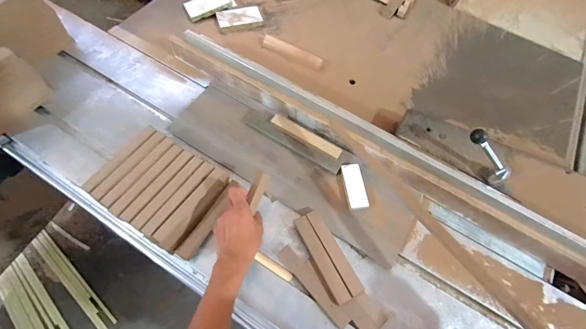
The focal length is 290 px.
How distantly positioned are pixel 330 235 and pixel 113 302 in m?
1.158

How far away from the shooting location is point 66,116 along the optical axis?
67.7 centimetres

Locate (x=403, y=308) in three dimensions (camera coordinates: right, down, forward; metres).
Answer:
(0.209, 0.272, 0.542)

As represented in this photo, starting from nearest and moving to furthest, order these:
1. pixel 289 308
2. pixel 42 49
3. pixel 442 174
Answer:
1. pixel 289 308
2. pixel 442 174
3. pixel 42 49

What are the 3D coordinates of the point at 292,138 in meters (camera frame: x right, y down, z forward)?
(0.000, -0.059, 0.653)

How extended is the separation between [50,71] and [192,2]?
1.362ft

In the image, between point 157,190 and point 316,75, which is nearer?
point 157,190

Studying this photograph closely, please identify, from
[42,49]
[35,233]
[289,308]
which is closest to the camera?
[289,308]

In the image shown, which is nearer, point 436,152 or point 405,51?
point 436,152

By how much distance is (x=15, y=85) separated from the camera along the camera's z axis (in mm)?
629

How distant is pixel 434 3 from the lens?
3.054 feet

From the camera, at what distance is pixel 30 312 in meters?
1.175

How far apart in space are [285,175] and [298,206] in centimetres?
7.5

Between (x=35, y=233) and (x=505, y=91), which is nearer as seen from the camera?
(x=505, y=91)

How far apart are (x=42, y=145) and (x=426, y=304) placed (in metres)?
0.864

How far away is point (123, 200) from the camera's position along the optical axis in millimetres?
540

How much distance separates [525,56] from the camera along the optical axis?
0.831 metres

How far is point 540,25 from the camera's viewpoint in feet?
2.964

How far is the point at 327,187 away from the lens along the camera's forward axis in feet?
2.061

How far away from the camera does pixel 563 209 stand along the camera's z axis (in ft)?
1.976

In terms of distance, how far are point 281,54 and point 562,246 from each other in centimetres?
74.5

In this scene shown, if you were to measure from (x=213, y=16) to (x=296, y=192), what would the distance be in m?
0.590

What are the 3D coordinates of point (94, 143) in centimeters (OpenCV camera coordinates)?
(-44.9, -4.9, 65.5)
